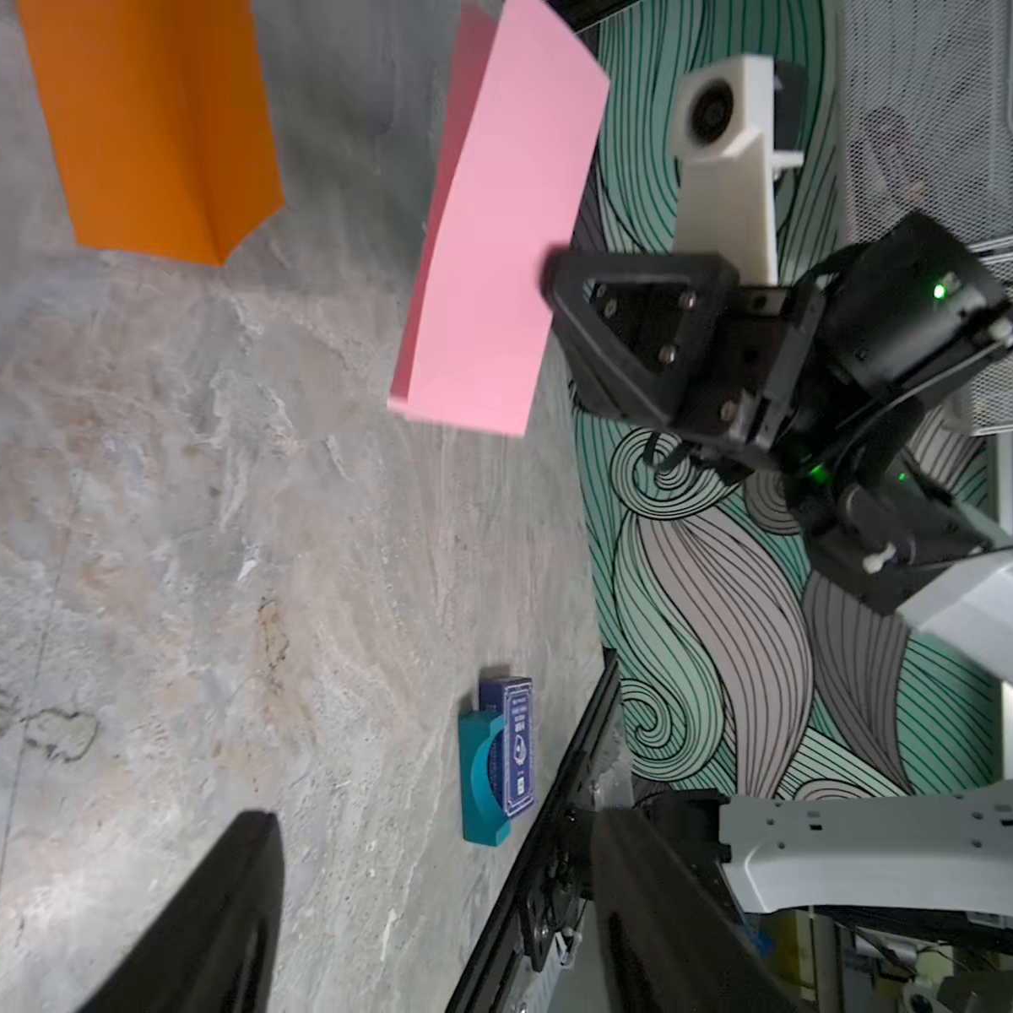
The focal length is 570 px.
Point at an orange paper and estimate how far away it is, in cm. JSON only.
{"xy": [152, 89], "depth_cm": 21.6}
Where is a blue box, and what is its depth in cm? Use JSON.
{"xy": [506, 694], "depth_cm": 41.4}
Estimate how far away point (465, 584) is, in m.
0.414
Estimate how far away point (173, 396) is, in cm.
21.6
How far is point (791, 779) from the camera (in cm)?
74.3
